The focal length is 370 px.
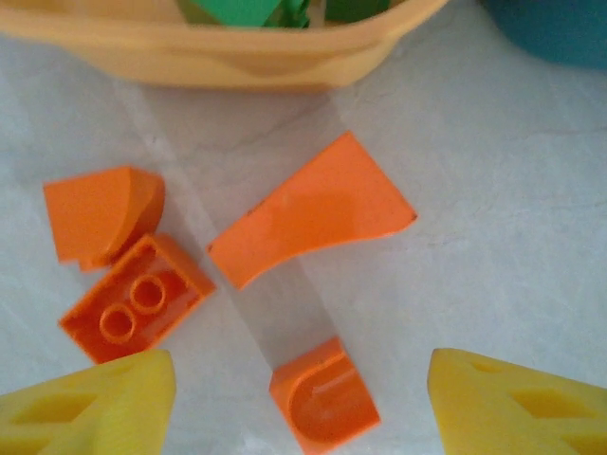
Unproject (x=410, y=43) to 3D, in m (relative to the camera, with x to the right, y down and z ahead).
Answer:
(0.047, -0.078, 0.155)

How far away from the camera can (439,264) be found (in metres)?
0.15

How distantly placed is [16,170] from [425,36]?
0.604 ft

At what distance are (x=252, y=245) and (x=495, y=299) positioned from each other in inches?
4.10

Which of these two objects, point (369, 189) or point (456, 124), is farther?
point (456, 124)

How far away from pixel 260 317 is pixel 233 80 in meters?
0.09

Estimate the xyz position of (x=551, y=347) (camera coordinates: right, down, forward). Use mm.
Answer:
(105, 49, 153)

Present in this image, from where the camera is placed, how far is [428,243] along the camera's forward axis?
0.15 meters

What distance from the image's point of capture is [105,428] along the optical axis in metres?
0.06

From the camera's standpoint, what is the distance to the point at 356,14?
144 millimetres

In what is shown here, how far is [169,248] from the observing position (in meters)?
0.14

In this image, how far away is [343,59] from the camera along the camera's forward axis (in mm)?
111

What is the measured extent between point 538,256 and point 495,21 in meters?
0.10

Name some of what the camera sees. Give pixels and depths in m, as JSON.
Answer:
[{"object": "yellow-orange tub", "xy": [218, 51], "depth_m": 0.095}, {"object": "curved slope", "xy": [312, 210], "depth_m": 0.125}, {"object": "studded brick", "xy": [138, 299], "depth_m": 0.138}]

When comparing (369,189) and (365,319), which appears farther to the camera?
(365,319)

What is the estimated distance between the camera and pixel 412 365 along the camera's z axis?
0.15 meters

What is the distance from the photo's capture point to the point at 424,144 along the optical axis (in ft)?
0.51
